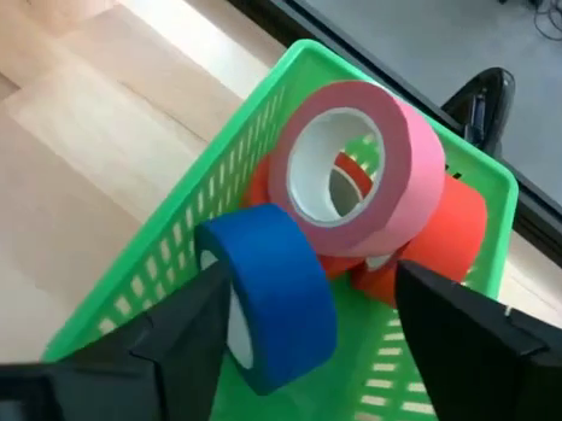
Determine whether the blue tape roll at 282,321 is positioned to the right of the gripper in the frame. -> No
